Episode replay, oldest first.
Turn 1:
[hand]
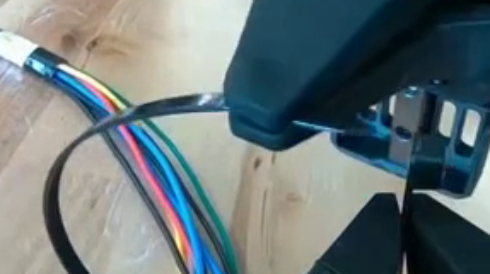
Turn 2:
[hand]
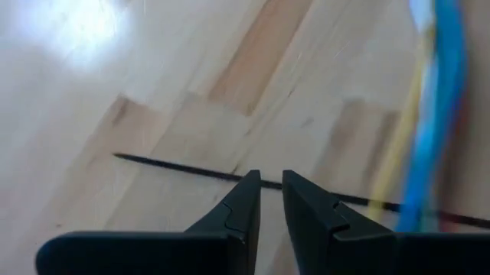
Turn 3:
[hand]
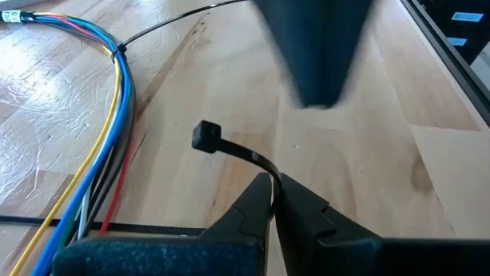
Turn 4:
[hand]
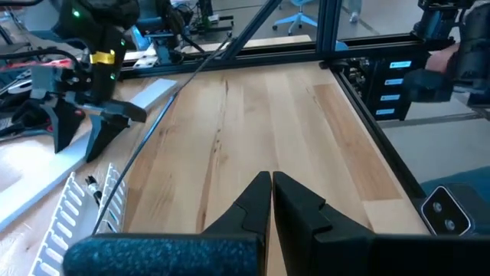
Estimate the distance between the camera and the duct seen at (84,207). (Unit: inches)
12.1
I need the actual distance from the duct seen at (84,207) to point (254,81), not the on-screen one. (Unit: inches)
14.9
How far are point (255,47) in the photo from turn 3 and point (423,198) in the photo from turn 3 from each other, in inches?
7.0
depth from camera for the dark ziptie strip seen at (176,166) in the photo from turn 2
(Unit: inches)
5.5
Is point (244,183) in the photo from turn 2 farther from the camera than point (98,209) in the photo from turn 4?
no
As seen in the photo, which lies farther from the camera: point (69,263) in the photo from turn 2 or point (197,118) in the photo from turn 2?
point (197,118) in the photo from turn 2
